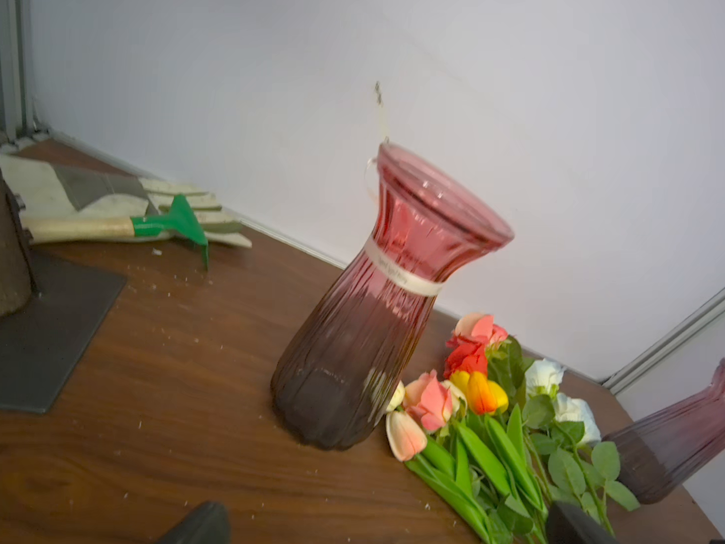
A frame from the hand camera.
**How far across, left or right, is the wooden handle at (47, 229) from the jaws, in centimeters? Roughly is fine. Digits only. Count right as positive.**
-29

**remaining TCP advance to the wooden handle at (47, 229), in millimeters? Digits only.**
227

